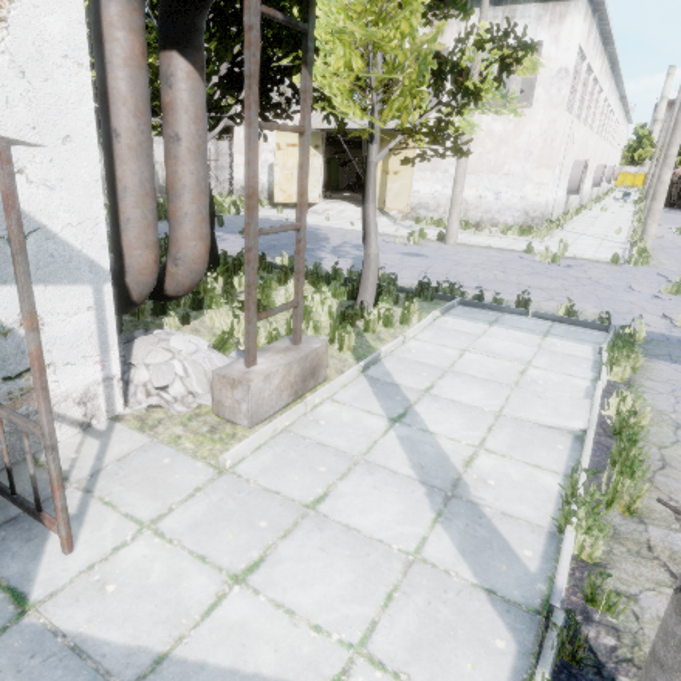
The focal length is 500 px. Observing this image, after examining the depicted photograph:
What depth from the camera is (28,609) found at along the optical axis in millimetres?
3270

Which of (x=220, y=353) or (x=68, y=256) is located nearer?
(x=68, y=256)

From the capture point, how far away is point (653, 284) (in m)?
14.9

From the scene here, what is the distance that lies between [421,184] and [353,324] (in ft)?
62.5

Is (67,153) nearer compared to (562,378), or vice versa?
(67,153)

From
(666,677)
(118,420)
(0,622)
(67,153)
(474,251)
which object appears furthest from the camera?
(474,251)

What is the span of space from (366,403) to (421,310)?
4.74 m

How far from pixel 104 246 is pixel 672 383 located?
8265mm

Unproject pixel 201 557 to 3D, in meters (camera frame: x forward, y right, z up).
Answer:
(3.84, -1.11, -1.72)

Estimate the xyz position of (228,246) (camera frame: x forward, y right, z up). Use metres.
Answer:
(16.57, -3.84, 3.17)

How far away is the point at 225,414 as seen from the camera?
5.83 m

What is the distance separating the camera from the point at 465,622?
352 cm

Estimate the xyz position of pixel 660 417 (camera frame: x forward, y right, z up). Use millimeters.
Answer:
(6816, 4182, -1012)

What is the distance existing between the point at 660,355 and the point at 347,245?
1121 cm

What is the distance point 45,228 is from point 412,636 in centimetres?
466

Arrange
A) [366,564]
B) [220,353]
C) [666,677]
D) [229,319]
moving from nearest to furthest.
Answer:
1. [666,677]
2. [366,564]
3. [220,353]
4. [229,319]

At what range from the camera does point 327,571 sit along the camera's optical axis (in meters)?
3.84

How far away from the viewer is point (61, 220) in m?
4.67

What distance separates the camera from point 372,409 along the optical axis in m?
6.41

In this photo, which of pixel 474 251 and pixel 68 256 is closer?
pixel 68 256

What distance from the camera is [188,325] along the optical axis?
8.91 m

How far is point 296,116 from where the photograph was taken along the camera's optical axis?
28.4 meters

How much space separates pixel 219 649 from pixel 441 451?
3.20 meters
